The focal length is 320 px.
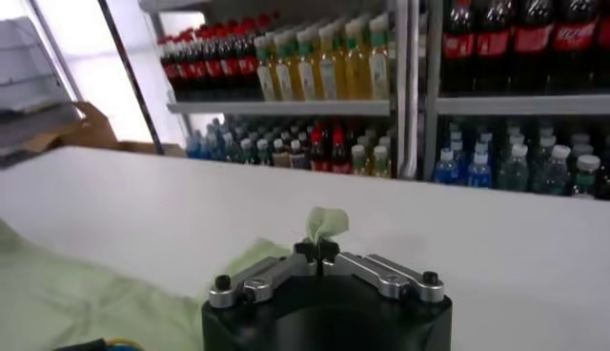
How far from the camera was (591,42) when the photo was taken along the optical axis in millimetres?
622

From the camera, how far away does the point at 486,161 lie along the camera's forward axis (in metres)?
0.811

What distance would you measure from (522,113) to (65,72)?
10.390 ft

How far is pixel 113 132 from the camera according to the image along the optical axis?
99.44 inches

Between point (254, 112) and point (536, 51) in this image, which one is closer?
point (536, 51)

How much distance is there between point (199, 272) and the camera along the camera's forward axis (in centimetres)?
29.4

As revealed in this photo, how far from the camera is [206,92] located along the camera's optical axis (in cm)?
115.0

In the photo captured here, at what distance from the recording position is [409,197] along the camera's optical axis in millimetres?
337

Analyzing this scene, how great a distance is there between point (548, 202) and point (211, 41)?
1040mm

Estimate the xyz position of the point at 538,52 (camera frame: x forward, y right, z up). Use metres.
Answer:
(0.664, 0.486, 0.268)

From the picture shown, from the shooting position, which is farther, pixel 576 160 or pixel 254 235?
pixel 576 160

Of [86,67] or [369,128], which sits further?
[86,67]

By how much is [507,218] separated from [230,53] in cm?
95.3

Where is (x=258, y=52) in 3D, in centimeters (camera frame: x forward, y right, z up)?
(96.6, -15.3, 38.7)

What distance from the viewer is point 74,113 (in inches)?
105.92

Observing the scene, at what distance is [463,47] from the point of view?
0.713 meters

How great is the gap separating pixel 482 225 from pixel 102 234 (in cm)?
41.7

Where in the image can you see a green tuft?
[326, 223]
